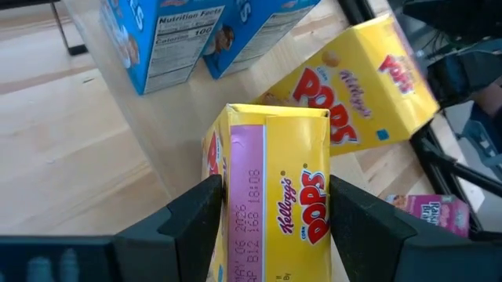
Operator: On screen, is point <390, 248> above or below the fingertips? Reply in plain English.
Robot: In the shot, point <390, 248> is below the fingertips.
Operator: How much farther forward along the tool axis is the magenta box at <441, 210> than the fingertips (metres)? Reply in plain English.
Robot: Ignoring sideways offset, the magenta box at <441, 210> is ahead of the fingertips along the gripper's axis by 0.262 m.
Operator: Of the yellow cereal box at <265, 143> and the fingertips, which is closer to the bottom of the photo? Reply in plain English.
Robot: The fingertips are closer to the bottom edge than the yellow cereal box at <265, 143>.
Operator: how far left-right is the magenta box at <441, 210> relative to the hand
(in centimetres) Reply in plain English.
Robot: Centering the tool tip on the magenta box at <441, 210> calls for a sideways translation of 30.6 cm right.
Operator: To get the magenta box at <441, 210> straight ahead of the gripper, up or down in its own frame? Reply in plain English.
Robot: To aim directly at the magenta box at <441, 210>, the end effector must shift, in its own frame, down.
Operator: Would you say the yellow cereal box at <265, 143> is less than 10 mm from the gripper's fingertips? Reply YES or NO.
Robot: NO
